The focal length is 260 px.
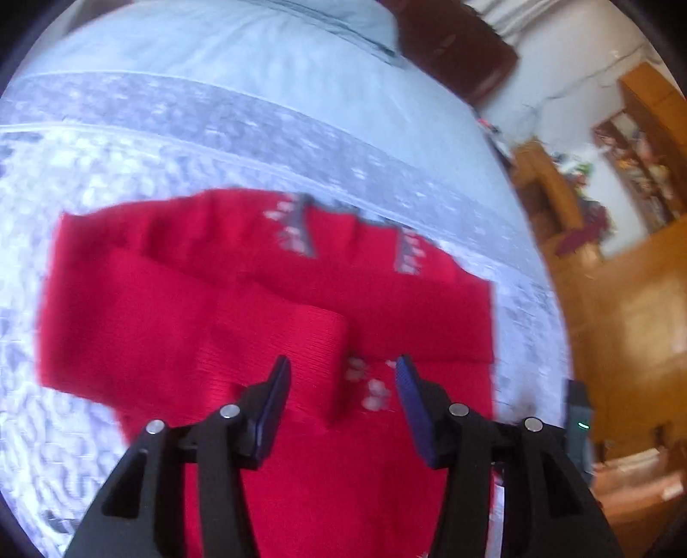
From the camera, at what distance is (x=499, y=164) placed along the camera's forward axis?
973mm

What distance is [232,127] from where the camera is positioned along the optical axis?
11.02 inches

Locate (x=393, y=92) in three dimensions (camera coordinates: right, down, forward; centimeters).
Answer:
(15.1, -59.4, 61.0)

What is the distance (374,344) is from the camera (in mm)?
271

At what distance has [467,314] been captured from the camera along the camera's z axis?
38.1 centimetres

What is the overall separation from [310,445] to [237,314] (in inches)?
4.97

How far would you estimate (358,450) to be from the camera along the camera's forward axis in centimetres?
21.6

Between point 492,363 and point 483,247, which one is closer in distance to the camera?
point 492,363

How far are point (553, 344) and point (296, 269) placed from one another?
72.4 cm

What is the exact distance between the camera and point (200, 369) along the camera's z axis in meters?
0.174

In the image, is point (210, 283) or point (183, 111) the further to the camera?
point (183, 111)

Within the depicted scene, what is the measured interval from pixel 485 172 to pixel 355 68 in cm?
55.8

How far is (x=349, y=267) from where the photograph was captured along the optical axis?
0.994ft

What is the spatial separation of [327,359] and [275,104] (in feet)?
1.293

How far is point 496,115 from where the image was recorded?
149.8 cm

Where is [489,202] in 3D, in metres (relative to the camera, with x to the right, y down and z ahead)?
(0.423, -0.258, 0.645)

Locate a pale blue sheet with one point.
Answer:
(239, 64)

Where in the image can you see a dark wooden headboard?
(455, 47)

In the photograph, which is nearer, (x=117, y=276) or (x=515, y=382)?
(x=117, y=276)
